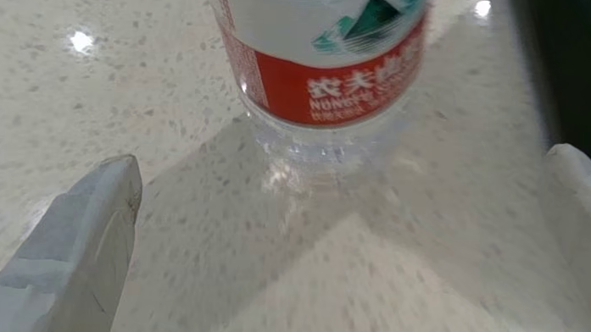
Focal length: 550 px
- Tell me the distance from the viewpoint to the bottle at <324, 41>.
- 5.5 in.
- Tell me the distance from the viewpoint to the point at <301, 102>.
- 6.5 in.
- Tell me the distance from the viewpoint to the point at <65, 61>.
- 10.5 in.
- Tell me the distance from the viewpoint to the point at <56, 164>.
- 9.6 in.
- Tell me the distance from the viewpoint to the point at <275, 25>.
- 5.3 in.
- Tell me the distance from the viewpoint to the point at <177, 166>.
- 9.5 in.
